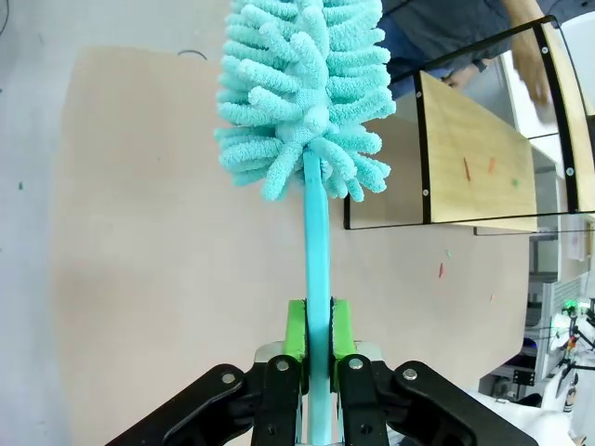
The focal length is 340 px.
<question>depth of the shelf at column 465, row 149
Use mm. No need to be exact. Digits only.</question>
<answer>432</answer>
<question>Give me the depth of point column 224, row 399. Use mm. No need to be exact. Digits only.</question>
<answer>93</answer>
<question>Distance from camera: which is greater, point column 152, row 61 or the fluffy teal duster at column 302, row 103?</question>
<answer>point column 152, row 61</answer>
